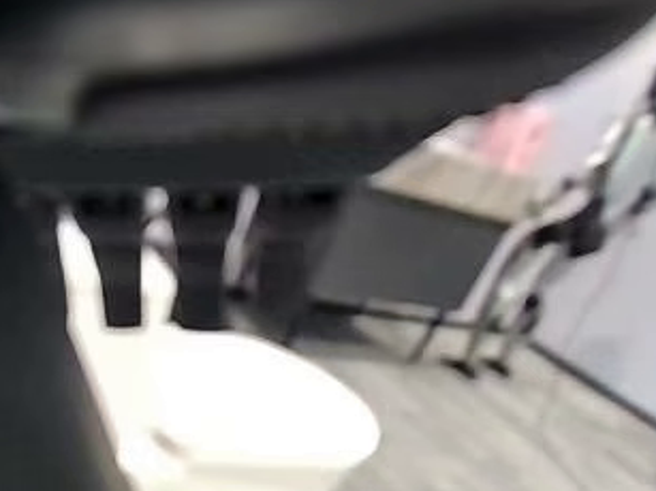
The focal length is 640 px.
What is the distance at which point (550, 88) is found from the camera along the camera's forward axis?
2.65 inches

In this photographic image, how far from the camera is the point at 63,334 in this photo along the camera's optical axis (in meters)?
0.071

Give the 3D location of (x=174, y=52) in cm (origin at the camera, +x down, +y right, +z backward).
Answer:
(-1.6, -1.3, -5.4)

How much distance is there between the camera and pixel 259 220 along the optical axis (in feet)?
0.354

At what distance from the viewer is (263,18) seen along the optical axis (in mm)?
55

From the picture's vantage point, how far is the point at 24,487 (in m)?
0.067

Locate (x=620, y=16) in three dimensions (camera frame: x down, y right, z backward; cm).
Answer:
(-1.9, 2.4, -6.5)

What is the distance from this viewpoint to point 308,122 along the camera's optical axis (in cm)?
6.4

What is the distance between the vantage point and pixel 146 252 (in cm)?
11.6

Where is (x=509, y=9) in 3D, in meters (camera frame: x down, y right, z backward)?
(-0.019, 0.014, -0.059)

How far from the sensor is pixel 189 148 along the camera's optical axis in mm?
71

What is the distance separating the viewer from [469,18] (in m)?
0.059

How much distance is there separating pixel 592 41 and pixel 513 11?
0.010 meters
